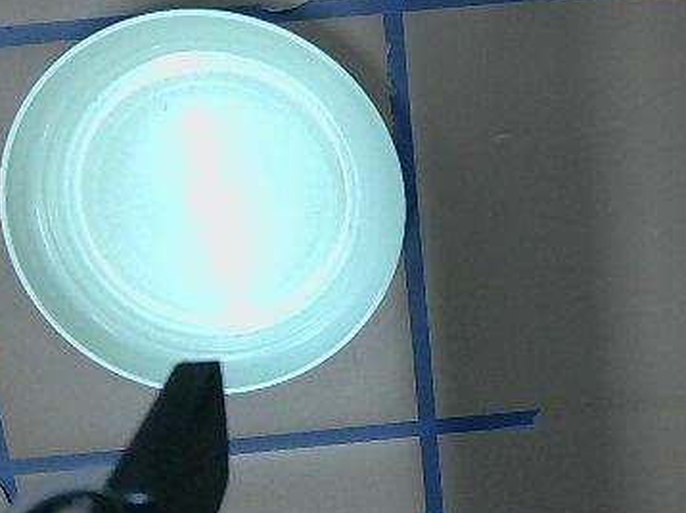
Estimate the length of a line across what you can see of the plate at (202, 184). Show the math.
Physical size ≈ 19.7 cm
Opposite edges: (1, 184), (402, 214)
Size in pixels = sqrt((402 - 1)^2 + (214 - 184)^2) = 402 px
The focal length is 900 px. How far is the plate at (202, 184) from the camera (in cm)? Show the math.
Distance from the camera = focal length * physical size / size in pixels = 900 * 19.7 / 402 = 44.1 cm
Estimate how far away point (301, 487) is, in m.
0.51
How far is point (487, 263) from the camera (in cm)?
48.1
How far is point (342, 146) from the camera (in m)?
0.45
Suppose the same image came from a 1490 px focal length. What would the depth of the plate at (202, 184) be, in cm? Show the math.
Distance from the camera = focal length * physical size / size in pixels = 1490 * 19.7 / 402 = 73.0 cm
